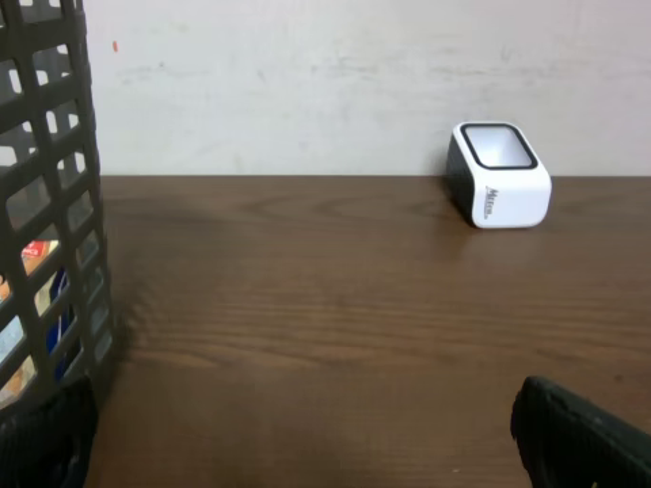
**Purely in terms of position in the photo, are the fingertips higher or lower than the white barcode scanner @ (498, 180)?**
lower

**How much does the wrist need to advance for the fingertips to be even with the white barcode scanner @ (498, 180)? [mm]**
380

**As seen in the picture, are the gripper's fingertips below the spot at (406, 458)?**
no

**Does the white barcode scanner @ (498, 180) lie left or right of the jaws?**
right

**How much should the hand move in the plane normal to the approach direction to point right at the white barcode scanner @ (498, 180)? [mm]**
209 to the right, 73 down

